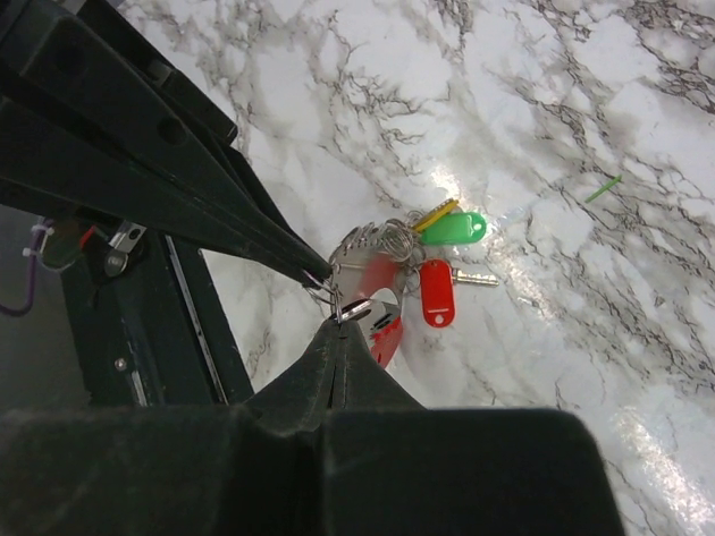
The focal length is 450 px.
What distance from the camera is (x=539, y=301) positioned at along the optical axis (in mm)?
290

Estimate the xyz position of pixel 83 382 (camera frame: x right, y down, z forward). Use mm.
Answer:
(-258, 108, 415)

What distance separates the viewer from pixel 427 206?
1.101 ft

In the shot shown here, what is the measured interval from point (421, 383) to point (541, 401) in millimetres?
77

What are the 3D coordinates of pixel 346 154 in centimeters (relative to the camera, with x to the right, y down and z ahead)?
(-0.9, -9.5, 37.4)

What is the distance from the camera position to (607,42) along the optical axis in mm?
316

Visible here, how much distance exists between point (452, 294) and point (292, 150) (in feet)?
0.65

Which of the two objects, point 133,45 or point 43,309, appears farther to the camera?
point 43,309

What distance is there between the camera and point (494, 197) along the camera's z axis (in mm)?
318

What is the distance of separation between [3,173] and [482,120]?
0.30 meters

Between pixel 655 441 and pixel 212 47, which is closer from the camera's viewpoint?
pixel 655 441

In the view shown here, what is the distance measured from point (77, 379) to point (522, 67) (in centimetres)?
47.6

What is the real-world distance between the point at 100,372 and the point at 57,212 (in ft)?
1.00

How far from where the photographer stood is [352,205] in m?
0.36

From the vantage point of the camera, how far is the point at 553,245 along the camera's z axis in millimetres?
295

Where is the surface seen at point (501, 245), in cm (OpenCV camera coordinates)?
(9.9, -1.6, 30.8)

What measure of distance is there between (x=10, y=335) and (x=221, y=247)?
44.9 centimetres

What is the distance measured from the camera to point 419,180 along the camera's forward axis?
344mm

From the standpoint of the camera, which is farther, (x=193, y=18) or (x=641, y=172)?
(x=193, y=18)

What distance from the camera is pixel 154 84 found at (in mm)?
166

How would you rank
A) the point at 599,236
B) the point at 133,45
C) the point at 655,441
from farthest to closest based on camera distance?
the point at 599,236 → the point at 655,441 → the point at 133,45

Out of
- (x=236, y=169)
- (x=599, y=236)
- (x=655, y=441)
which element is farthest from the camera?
(x=599, y=236)

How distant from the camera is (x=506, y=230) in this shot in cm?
30.9
